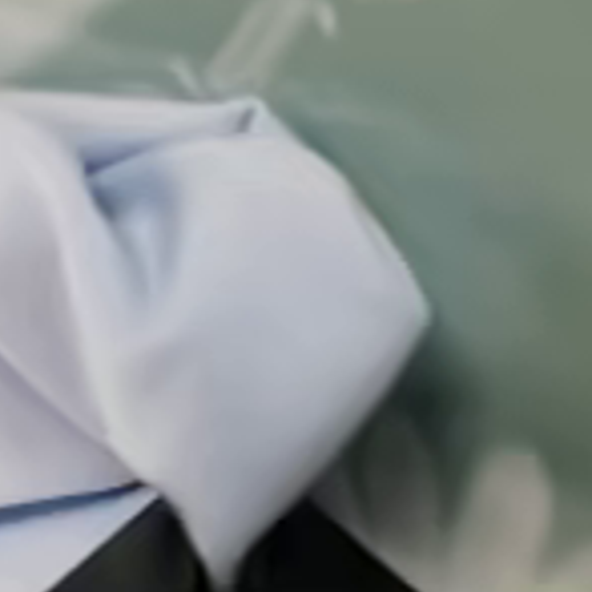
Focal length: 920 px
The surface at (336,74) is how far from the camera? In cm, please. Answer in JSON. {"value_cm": 14.3}
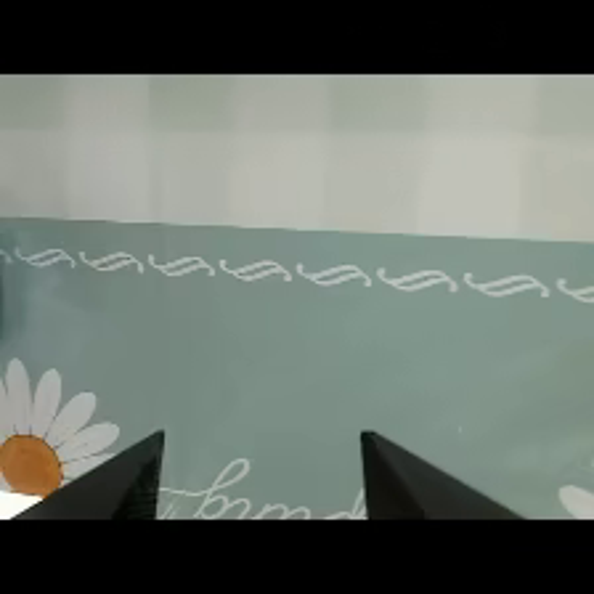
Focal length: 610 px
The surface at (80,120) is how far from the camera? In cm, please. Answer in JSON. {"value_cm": 28.9}
